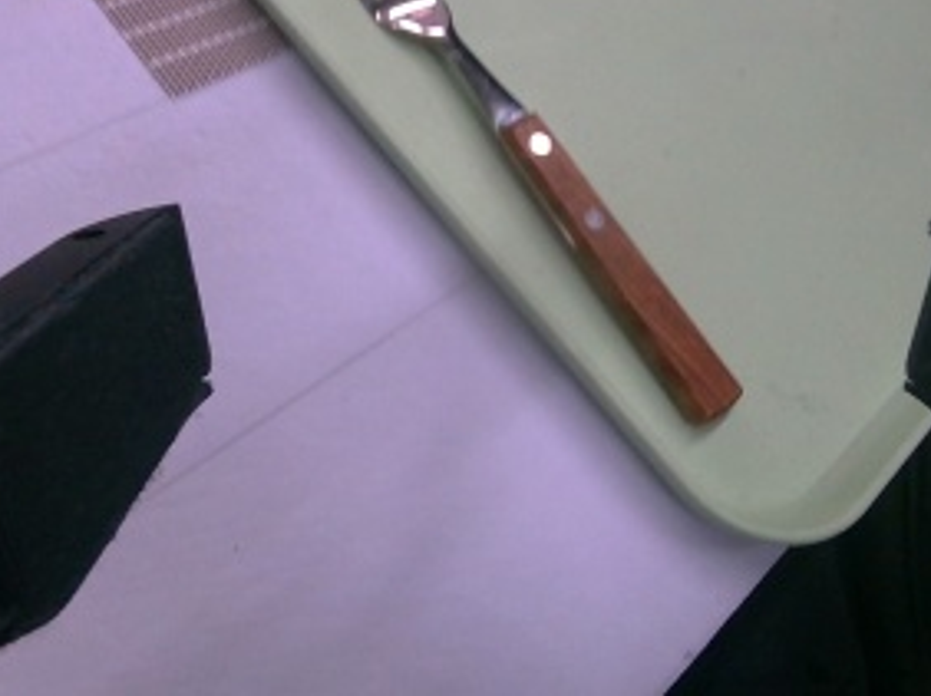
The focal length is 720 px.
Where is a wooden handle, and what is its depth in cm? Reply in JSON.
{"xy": [691, 371], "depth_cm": 18.9}
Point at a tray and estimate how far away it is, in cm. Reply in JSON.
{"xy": [817, 77], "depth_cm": 26.1}
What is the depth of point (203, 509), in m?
0.158
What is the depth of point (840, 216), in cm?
23.5
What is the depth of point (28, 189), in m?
0.179
